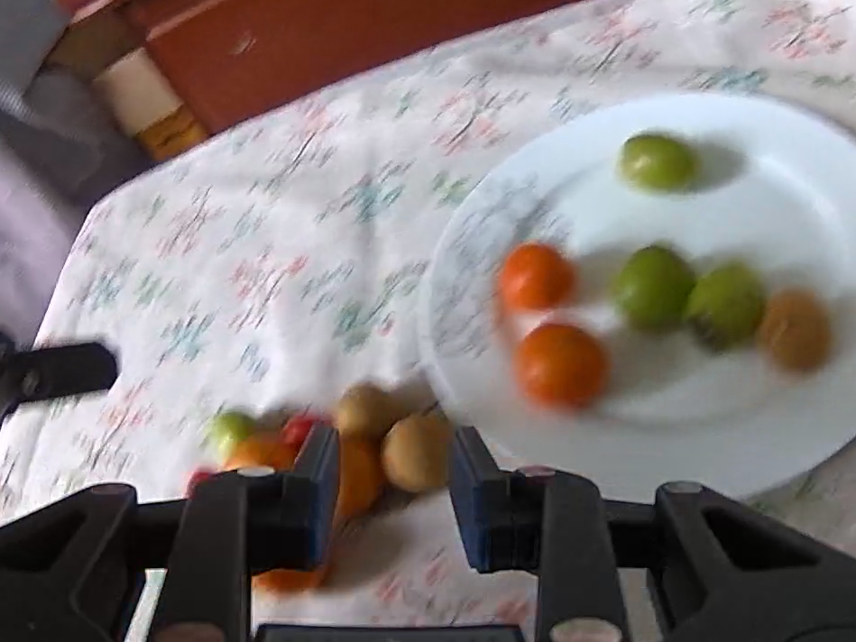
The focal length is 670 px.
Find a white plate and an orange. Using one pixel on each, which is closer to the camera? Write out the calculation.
White plate: pixel (794, 197), depth ≈ 24.6 cm
Orange: pixel (564, 368), depth ≈ 22.2 cm
Depths: 22.2 < 24.6
Closer to the camera: orange
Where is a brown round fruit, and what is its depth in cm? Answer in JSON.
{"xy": [794, 334], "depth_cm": 19.1}
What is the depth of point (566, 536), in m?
0.078
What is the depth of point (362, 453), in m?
0.240
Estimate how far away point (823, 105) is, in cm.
26.5
